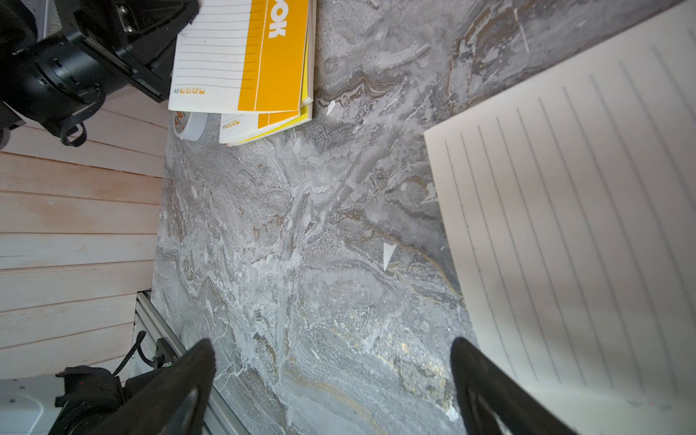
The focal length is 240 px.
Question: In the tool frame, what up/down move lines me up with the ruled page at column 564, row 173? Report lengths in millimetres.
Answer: Move the gripper 51 millimetres up.

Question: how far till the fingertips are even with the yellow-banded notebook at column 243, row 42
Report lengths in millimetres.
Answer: About 216 millimetres.

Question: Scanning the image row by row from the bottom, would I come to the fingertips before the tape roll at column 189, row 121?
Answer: Yes.

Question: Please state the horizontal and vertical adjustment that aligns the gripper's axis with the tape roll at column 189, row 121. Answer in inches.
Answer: Move the gripper 9.2 inches left and 1.5 inches up.

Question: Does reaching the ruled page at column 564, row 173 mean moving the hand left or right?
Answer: I'm going with right.

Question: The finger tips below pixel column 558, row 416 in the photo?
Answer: No.

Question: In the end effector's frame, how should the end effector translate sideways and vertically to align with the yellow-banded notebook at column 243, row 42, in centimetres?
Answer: Go 9.0 centimetres left and 12.1 centimetres up.

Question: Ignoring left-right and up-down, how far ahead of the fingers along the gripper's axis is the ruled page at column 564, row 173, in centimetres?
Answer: Approximately 5.4 centimetres.

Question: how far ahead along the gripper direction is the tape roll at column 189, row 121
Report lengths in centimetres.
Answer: Looks like 34.6 centimetres.

